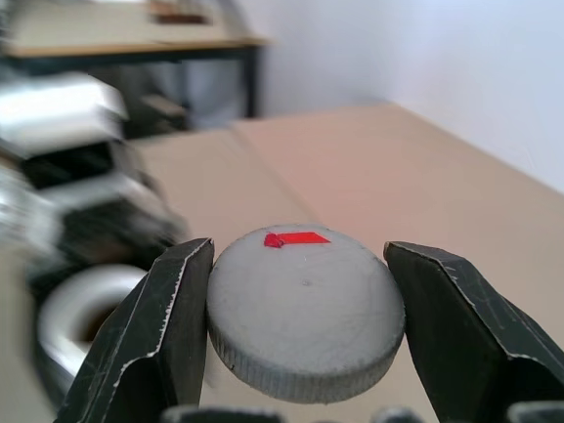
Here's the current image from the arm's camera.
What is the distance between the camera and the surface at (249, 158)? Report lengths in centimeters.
63.1
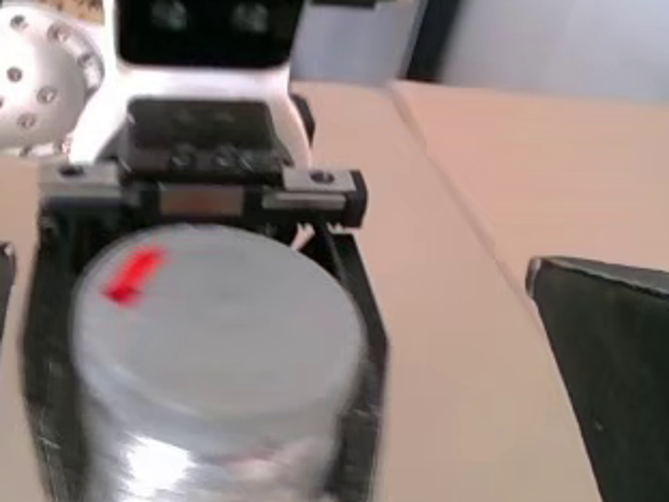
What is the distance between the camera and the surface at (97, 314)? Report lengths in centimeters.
12.4
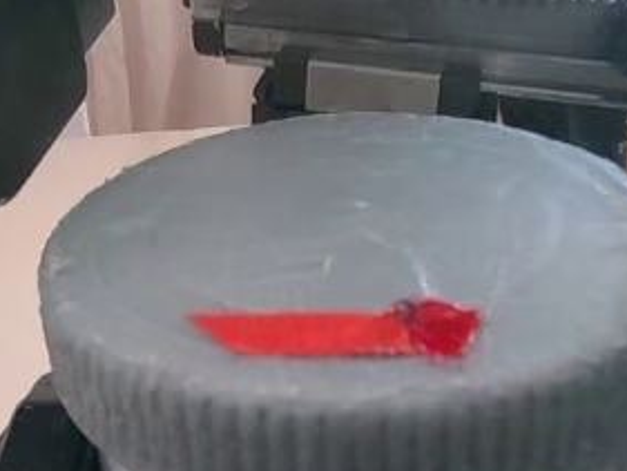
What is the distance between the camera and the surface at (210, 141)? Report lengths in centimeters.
8.5
